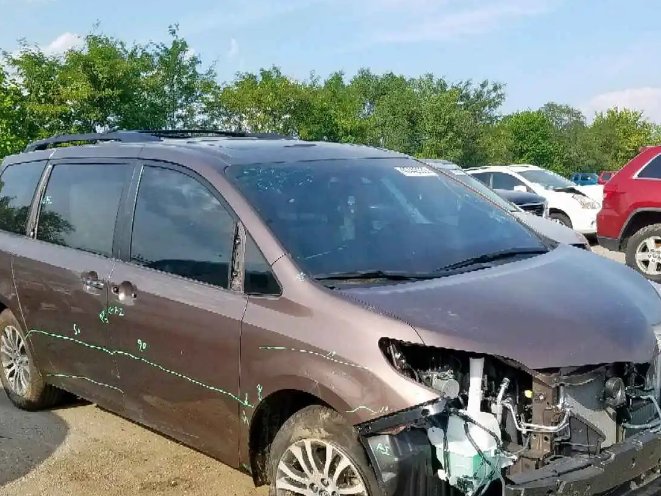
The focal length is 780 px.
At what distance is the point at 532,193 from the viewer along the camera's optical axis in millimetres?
15528

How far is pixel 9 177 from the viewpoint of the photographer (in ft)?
20.0

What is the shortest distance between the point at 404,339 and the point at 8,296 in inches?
143

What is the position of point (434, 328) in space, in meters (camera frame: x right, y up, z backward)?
(0.41, -0.32, -3.04)

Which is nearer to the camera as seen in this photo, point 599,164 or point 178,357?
point 178,357

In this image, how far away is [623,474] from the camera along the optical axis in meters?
3.02

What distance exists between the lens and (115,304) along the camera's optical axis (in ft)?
14.3

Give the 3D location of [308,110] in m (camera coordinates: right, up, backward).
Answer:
(-1.05, 6.46, -37.44)

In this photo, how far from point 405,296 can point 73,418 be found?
3.36 metres

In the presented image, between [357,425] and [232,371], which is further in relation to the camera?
[232,371]

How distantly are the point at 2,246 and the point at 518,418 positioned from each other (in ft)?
13.6

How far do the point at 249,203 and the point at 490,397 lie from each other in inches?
58.2

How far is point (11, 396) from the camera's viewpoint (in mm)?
5944

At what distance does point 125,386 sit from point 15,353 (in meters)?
1.81

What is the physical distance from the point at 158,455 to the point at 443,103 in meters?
36.6

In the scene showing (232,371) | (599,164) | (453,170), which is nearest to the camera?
(232,371)

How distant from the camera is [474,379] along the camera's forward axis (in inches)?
119

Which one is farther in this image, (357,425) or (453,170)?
(453,170)

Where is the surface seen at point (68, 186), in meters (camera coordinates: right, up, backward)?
(-1.71, 0.40, -5.16)

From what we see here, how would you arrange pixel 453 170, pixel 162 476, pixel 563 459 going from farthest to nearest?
pixel 453 170 → pixel 162 476 → pixel 563 459

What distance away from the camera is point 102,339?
14.8ft

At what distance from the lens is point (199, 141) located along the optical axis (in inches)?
185

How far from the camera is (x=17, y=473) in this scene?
472 cm
